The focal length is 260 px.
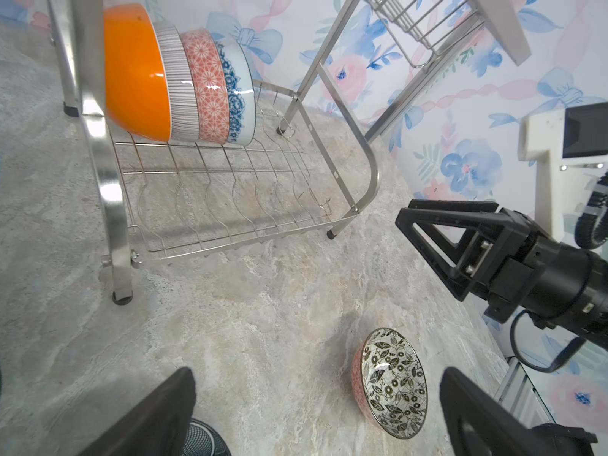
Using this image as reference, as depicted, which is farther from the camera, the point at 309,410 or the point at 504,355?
the point at 504,355

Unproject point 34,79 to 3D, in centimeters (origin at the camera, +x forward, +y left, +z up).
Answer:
(32.7, 31.5, 16.4)

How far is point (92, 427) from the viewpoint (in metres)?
0.213

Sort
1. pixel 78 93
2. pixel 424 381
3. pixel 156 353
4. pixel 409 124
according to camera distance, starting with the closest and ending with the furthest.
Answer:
pixel 78 93, pixel 156 353, pixel 424 381, pixel 409 124

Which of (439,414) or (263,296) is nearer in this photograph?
(263,296)

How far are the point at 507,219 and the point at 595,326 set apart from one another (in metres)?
0.099

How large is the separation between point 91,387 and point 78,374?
14 mm

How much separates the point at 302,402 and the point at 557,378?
665mm

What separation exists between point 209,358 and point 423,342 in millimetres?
380

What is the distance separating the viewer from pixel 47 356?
22.1 centimetres

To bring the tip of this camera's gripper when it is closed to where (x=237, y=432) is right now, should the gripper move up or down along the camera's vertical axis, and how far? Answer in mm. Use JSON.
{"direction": "down", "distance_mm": 139}

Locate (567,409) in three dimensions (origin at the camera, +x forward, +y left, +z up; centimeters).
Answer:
(54.4, -61.5, -39.5)

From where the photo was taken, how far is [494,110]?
0.614m

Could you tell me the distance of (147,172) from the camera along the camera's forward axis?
0.341m

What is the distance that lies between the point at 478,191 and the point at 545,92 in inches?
9.20

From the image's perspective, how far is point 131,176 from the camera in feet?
1.080

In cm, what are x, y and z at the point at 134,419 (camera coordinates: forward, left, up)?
(6.7, 4.3, -4.6)

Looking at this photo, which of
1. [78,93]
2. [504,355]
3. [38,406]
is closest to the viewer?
[78,93]

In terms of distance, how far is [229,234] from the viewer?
0.360 meters

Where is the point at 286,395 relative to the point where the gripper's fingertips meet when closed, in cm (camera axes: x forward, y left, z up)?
(20.4, 2.5, -13.0)

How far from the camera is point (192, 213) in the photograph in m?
0.348

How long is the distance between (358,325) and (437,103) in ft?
2.145

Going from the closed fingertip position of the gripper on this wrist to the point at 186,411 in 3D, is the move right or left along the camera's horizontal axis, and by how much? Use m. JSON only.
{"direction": "left", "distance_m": 0.044}

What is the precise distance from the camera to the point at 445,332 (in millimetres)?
508

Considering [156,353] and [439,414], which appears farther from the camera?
[439,414]

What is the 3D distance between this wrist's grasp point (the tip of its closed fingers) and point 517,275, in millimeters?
170

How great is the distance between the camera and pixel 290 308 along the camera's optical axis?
0.353 metres
